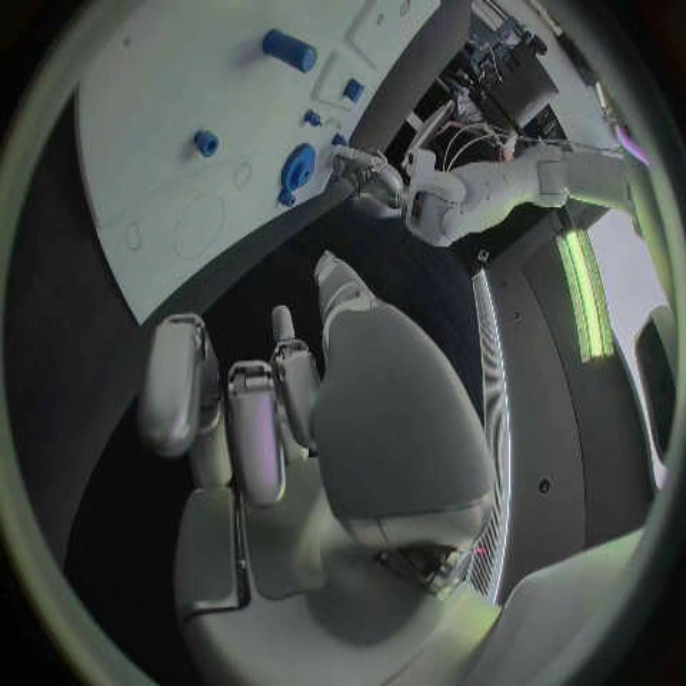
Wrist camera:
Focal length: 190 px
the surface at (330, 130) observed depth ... 22.7 cm
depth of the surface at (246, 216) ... 21.7 cm
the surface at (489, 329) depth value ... 155.7 cm
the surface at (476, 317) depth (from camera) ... 174.2 cm
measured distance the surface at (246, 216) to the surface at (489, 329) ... 211.1 cm
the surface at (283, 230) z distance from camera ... 37.7 cm
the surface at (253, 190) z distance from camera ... 19.3 cm
